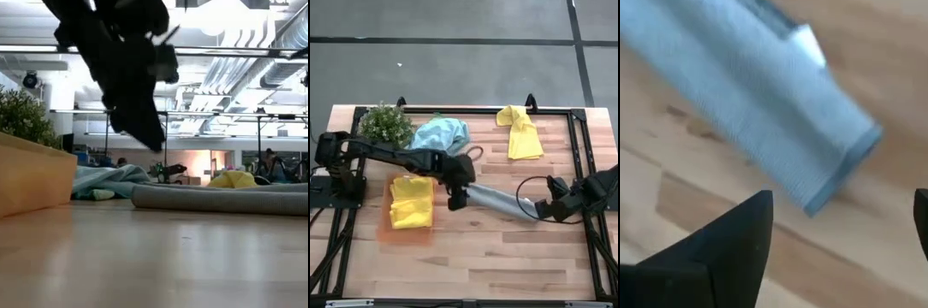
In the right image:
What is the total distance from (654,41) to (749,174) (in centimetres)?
9.5

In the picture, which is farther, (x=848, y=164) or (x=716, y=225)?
(x=848, y=164)

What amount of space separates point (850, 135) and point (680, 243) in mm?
89

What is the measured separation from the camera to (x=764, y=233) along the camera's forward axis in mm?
94

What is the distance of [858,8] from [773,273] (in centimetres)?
17.2

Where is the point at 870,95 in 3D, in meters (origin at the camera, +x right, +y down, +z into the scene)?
(0.051, -0.031, 0.152)

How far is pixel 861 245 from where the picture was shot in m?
0.17

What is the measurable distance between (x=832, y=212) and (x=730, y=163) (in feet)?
0.24

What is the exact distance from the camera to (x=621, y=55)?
233mm

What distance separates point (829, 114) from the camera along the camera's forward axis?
138mm

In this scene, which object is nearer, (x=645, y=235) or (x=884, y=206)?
(x=884, y=206)

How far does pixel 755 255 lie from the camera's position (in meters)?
0.09

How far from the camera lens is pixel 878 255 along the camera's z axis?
16.7cm

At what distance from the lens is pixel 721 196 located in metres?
0.21

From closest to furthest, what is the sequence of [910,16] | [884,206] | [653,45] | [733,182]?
[910,16] → [884,206] → [653,45] → [733,182]

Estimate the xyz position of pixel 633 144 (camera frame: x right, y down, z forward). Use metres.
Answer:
(-0.106, -0.008, 0.246)

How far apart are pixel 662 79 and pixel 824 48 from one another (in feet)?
0.39

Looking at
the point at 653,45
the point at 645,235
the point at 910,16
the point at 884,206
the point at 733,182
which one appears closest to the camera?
the point at 910,16

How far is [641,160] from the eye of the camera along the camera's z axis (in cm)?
24.5

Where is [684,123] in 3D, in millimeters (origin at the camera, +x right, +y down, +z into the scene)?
(-60, -21, 217)

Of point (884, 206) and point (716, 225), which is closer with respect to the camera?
point (716, 225)

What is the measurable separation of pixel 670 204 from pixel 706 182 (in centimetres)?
4.2

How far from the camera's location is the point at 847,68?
0.15m
